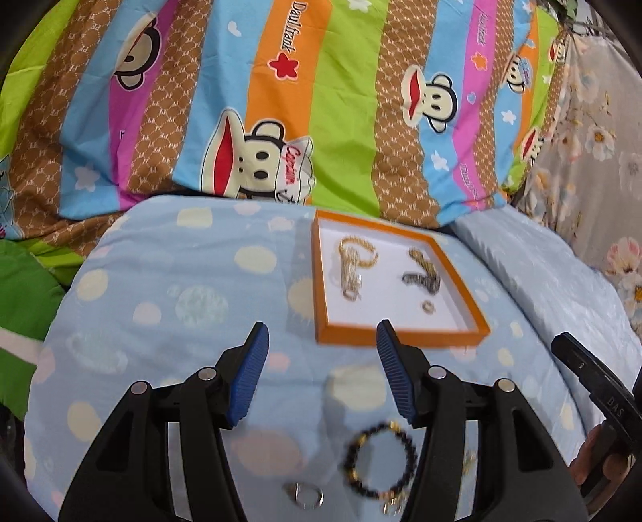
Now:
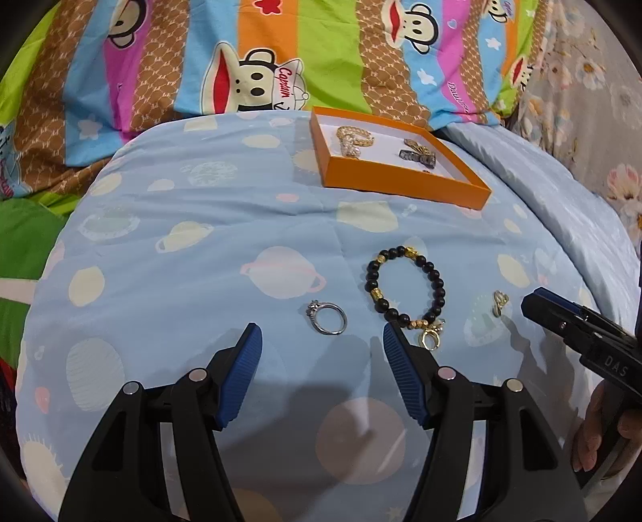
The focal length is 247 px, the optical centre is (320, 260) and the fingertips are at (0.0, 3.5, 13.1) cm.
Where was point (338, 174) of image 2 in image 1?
[333, 335]
